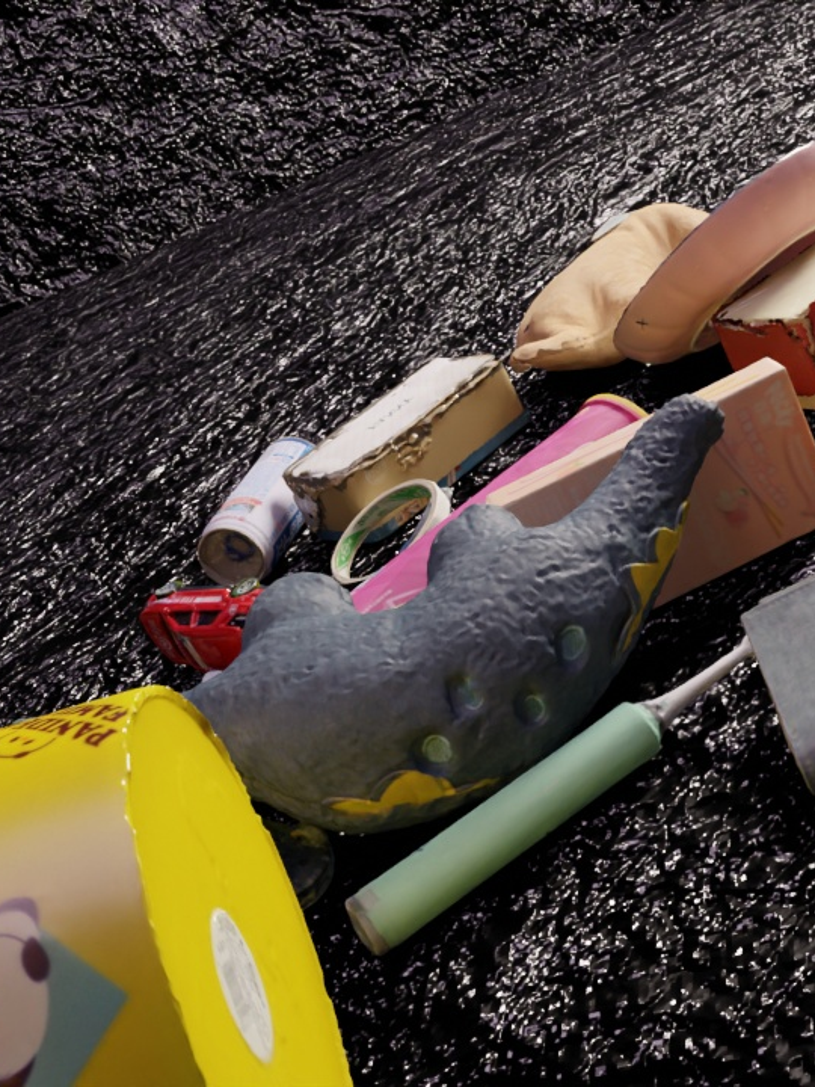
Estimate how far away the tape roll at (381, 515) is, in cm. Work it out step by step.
Edge pixels: (331, 575), (447, 488)
Actual size ≈ 9.0 cm
Apparent size = √((447 − 331)² + (575 − 488)²) = 145 px
Focal length ≈ 1380 px
Distance = focal length × actual size / apparent size = 1380 × 9.0 / 145 = 85.7 cm
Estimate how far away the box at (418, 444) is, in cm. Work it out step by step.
Edge pixels: (307, 520), (508, 372)
Actual size ≈ 17.6 cm
Apparent size = √((508 − 307)² + (520 − 372)²) = 250 px
Distance = focal length × actual size / apparent size = 1380 × 17.6 / 250 = 97.2 cm
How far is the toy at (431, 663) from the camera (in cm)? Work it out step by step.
Edge pixels: (183, 695), (705, 456)
Actual size ≈ 25.1 cm
Apparent size = √((705 − 183)² + (695 − 456)²) = 574 px
Distance = focal length × actual size / apparent size = 1380 × 25.1 / 574 = 60.3 cm
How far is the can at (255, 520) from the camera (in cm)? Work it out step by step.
Edge pixels: (313, 443), (214, 581)
Actual size ≈ 12.1 cm
Apparent size = √((313 − 214)² + (581 − 443)²) = 170 px
Distance = focal length × actual size / apparent size = 1380 × 12.1 / 170 = 98.2 cm
